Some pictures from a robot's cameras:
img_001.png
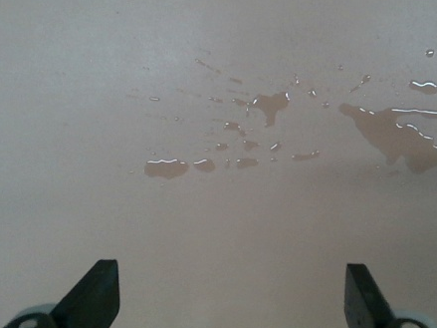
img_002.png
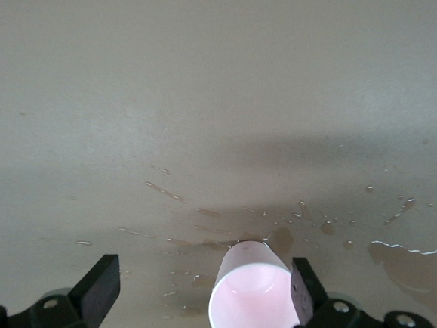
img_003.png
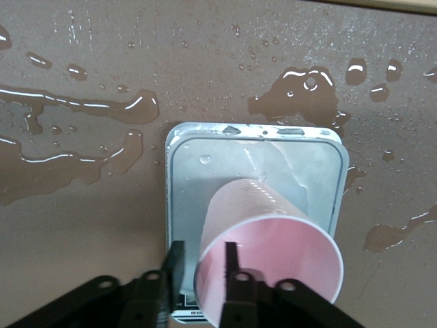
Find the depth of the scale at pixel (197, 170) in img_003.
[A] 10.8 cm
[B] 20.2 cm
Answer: [B] 20.2 cm
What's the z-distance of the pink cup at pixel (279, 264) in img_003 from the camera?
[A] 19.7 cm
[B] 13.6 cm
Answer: [A] 19.7 cm
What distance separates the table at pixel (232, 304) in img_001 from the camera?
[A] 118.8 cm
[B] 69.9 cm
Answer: [B] 69.9 cm
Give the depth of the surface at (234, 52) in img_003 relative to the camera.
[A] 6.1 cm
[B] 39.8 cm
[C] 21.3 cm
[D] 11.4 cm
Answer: [C] 21.3 cm
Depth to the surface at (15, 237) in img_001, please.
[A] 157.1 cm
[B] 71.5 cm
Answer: [B] 71.5 cm
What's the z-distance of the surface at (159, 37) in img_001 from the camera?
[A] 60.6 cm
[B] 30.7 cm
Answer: [A] 60.6 cm
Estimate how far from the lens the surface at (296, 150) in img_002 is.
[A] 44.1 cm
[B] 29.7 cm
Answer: [B] 29.7 cm
